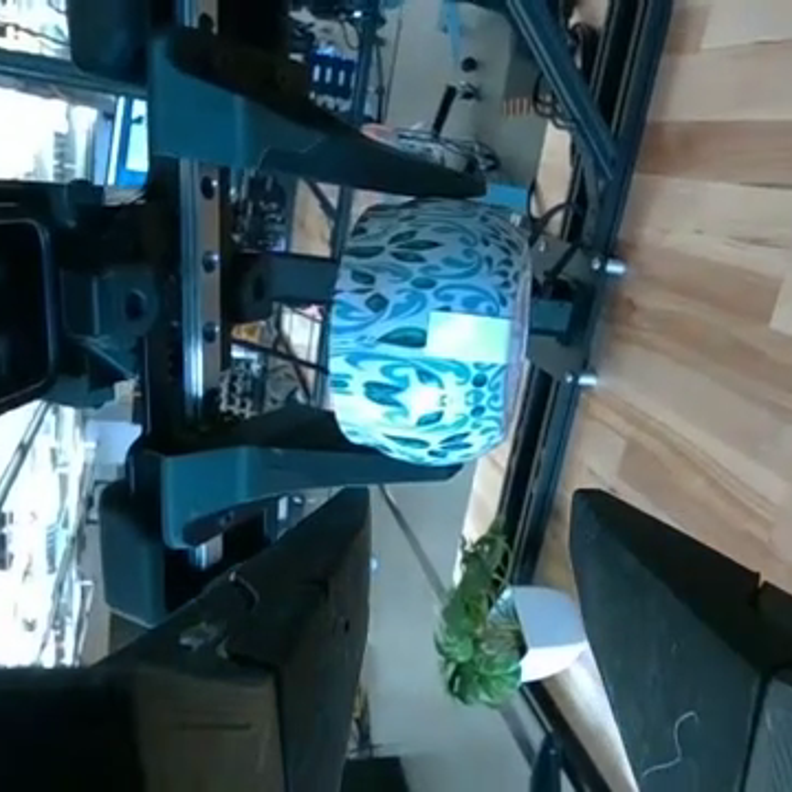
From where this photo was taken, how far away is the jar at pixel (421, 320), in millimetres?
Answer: approximately 143 millimetres
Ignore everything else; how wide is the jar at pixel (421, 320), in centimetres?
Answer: approximately 4 centimetres
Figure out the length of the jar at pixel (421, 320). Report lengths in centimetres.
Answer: approximately 6 centimetres
